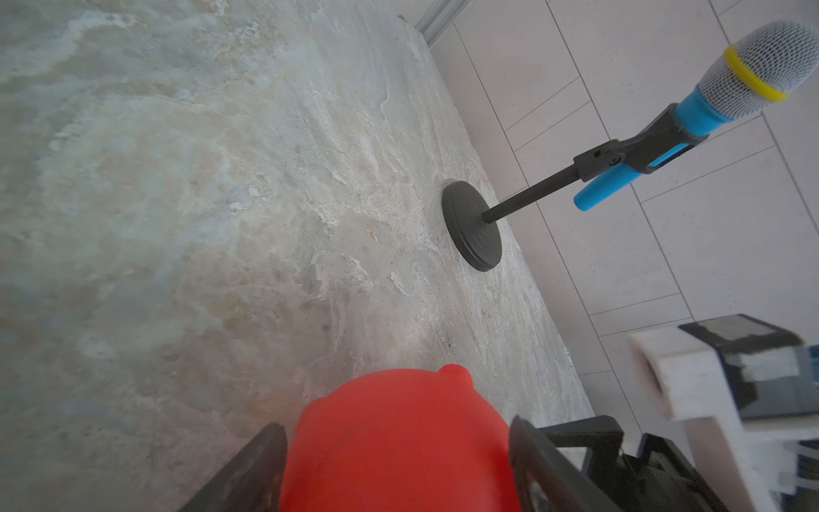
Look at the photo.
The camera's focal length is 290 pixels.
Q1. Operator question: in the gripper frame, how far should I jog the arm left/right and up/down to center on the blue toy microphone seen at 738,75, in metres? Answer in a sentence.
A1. To center the blue toy microphone seen at 738,75 on the tool axis, the gripper moves 0.229 metres right and 0.109 metres up.

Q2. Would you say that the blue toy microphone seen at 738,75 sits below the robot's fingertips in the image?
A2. No.

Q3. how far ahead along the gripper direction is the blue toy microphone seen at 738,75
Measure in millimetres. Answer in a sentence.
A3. The remaining forward travel before the fingers are even with the blue toy microphone seen at 738,75 is 165 millimetres.

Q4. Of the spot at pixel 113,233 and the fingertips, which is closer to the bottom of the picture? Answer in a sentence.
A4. The fingertips are nearer the bottom of the picture than the spot at pixel 113,233.

